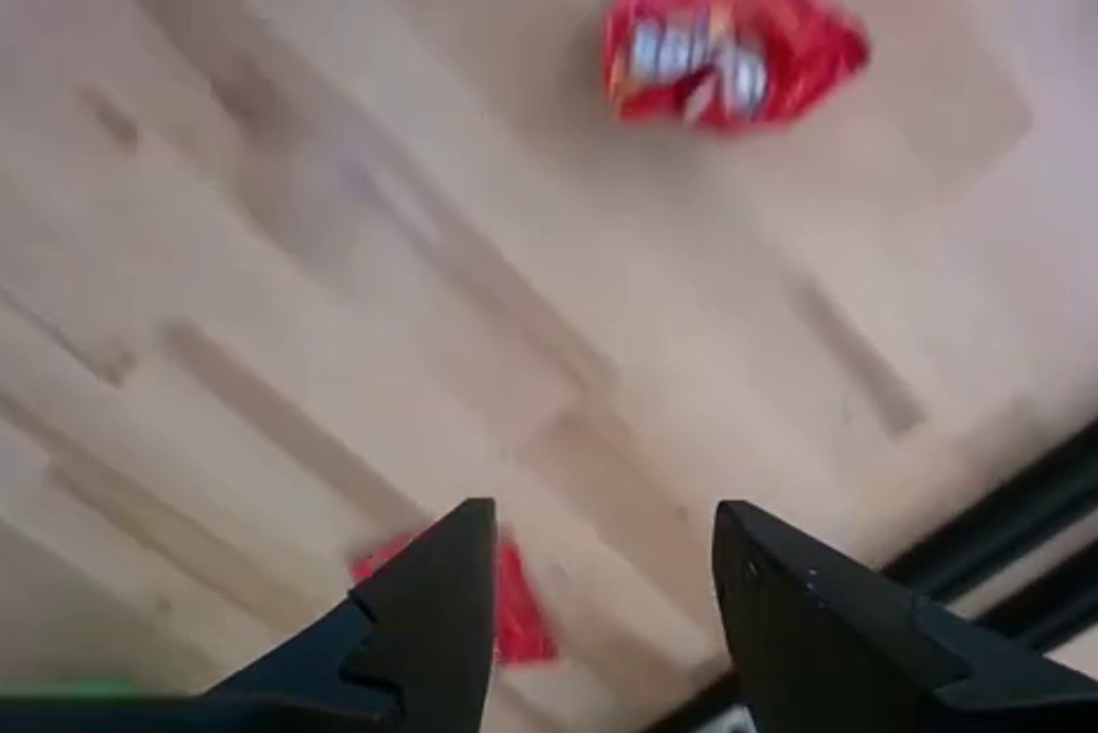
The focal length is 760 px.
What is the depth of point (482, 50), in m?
0.24
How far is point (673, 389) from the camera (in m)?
0.29
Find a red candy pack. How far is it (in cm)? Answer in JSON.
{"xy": [726, 66], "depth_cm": 22.9}
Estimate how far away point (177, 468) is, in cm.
30.7
